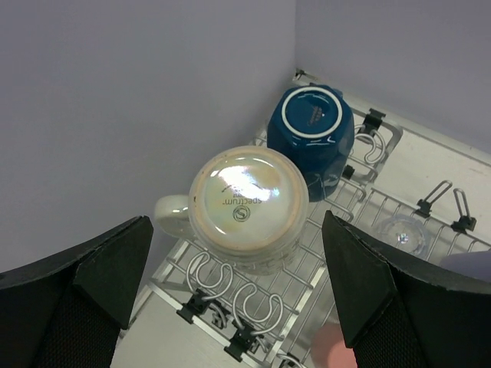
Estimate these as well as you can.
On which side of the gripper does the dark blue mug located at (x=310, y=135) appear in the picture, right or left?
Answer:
right
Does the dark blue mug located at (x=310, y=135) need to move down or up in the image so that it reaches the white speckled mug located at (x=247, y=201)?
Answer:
down
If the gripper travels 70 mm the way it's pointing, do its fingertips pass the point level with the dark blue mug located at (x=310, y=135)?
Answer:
no
